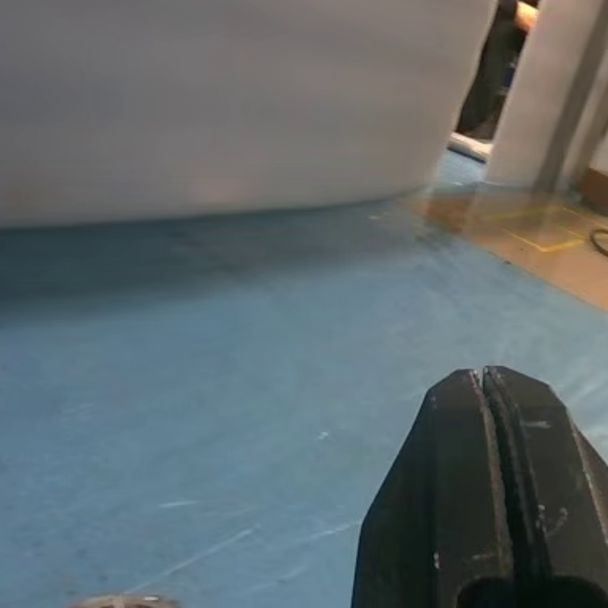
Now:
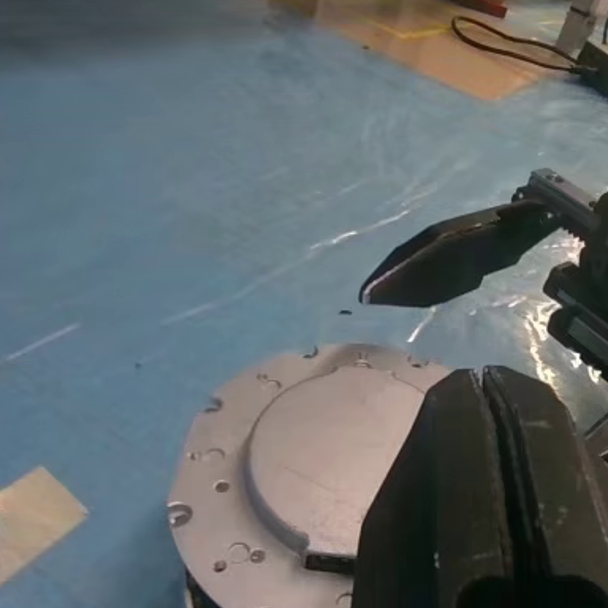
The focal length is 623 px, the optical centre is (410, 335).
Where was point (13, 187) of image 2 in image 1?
[202, 399]
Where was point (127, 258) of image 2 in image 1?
[281, 472]
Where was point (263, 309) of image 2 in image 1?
hidden
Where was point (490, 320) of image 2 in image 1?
hidden
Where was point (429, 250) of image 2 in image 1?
hidden
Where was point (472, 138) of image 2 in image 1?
[602, 357]
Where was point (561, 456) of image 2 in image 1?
on the gripper
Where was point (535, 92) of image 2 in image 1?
out of view
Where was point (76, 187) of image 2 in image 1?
[250, 401]
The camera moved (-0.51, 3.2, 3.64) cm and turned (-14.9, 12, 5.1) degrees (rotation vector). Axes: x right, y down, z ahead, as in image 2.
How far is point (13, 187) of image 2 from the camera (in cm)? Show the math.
Same point in image 1: (202, 399)
Lens distortion: too large to triangulate
Depth by eye ≈ 29.2 cm
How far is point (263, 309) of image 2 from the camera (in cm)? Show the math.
Same point in image 1: hidden, so can't triangulate
Depth by eye ≈ 28.3 cm
